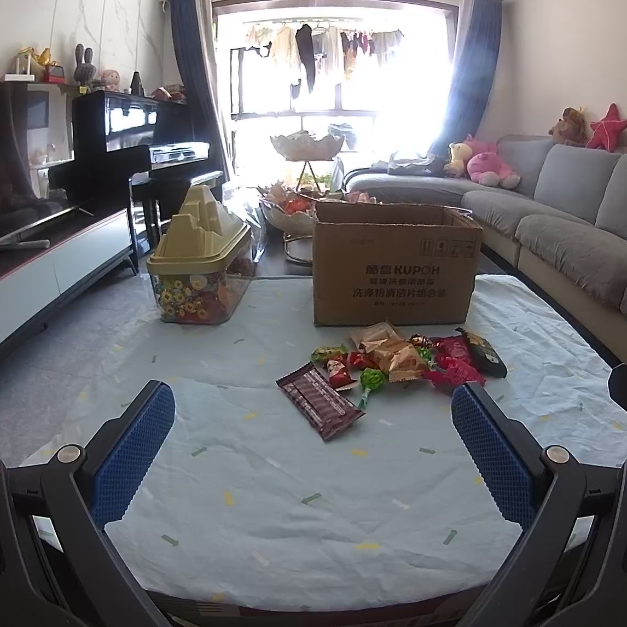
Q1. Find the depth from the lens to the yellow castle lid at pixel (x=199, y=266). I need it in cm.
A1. 43.8 cm

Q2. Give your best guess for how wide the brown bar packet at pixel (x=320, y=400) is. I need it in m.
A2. 0.040 m

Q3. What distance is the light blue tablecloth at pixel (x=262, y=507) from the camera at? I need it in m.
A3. 0.220 m

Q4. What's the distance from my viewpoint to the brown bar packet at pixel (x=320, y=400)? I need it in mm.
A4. 322 mm

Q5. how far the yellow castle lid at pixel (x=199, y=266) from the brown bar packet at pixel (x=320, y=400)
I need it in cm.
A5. 24.3 cm

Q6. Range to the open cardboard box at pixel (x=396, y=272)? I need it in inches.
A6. 17.1 in

